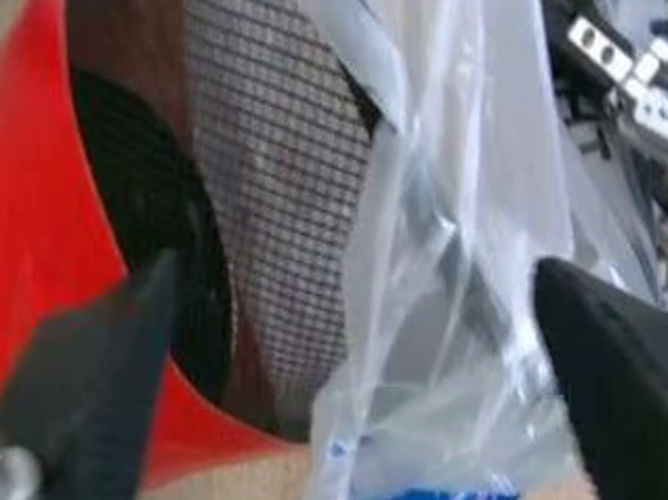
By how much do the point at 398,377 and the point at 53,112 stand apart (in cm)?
14.0

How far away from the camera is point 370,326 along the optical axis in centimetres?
15.2

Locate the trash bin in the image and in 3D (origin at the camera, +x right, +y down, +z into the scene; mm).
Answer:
[85, 242], at (-85, -2, 232)

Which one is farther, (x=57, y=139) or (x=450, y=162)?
(x=57, y=139)

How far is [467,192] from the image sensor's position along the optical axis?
0.147 m

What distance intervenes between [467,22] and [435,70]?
0.011 metres

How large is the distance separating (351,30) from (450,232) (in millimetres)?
37

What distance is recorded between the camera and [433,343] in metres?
0.160

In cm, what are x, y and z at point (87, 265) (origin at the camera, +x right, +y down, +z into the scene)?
(-8.6, 0.4, 23.4)

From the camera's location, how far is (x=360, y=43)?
0.140m

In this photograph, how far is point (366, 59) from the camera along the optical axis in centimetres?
14.1

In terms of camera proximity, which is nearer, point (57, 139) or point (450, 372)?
point (450, 372)

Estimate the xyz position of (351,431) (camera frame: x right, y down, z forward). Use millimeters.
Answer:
(4, 33, 165)

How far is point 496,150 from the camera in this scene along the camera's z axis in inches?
6.36

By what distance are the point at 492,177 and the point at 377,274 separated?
0.111 feet

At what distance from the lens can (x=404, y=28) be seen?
0.142 metres

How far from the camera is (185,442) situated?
263 millimetres
